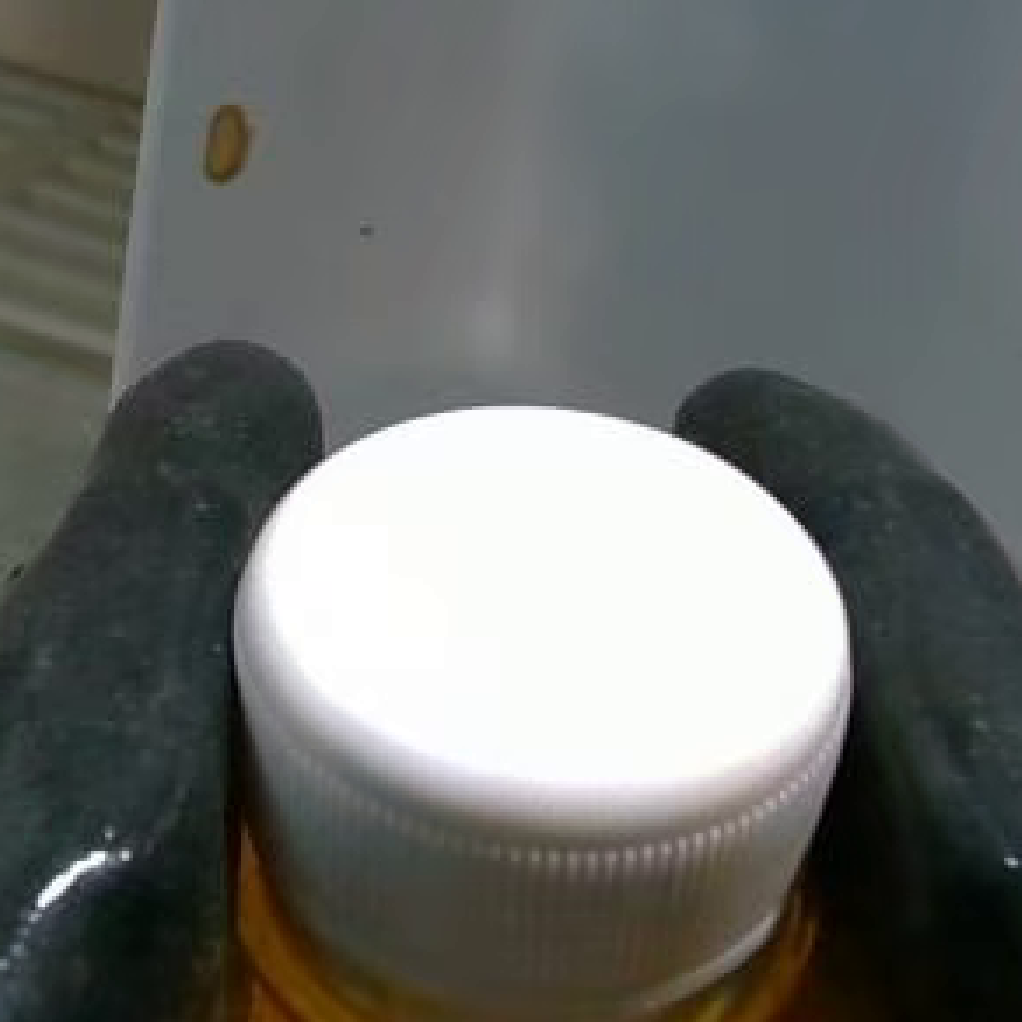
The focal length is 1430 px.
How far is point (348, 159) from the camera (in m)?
0.26
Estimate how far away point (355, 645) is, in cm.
6.2
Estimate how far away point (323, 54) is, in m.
0.25
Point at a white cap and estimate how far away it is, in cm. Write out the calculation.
Location: (540, 645)
Edges: (237, 632), (815, 825)
Size in pixels = √((815 − 237)² + (825 − 632)²) = 609 px
True size ≈ 2.6 cm
Distance = focal length × true size / size in pixels = 1430 × 2.6 / 609 = 6.1 cm
